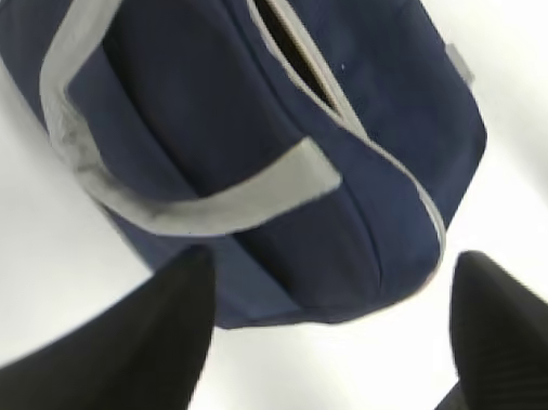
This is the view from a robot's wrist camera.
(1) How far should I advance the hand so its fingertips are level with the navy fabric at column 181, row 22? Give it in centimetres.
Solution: 8.8 cm
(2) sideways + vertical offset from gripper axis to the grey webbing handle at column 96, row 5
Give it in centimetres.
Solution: 8.8 cm left, then 5.6 cm up
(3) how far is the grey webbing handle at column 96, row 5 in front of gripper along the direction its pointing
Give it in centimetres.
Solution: 10.2 cm
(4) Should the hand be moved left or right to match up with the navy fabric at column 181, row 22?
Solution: left
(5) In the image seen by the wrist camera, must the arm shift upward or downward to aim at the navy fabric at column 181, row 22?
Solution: up
